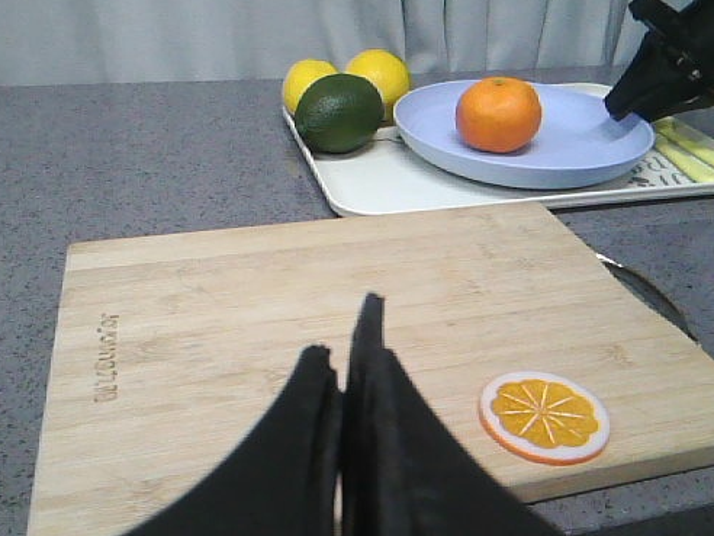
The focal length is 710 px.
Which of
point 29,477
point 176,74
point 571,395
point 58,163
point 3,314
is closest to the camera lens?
point 29,477

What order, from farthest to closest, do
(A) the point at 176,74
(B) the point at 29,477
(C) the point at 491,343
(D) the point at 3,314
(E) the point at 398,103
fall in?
(A) the point at 176,74 > (E) the point at 398,103 > (D) the point at 3,314 > (C) the point at 491,343 > (B) the point at 29,477

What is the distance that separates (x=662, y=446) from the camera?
0.322m

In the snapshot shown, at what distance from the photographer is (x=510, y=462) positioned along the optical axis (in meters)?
0.309

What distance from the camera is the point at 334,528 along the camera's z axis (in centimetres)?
9.9

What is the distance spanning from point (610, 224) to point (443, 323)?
0.213 metres

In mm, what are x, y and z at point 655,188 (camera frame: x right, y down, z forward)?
(238, -64, 569)

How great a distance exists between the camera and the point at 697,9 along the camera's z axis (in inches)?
22.94

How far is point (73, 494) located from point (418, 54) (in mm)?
691

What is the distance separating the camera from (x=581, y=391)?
344 mm

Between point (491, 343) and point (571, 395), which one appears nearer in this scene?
point (571, 395)

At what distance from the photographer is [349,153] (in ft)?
2.093

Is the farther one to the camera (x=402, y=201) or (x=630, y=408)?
(x=402, y=201)

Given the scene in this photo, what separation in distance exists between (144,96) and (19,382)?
46.0 cm

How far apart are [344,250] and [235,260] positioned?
6.9cm

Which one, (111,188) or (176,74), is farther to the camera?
(176,74)

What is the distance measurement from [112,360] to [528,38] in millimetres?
708

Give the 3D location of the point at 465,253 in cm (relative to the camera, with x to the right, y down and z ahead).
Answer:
(7.0, -0.9, 46.0)

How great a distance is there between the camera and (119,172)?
0.586 m

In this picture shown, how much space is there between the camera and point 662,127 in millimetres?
696

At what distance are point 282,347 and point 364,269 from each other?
90 millimetres

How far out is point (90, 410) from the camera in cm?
32.6

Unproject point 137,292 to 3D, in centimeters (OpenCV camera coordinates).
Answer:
(-12.5, 1.4, 40.6)
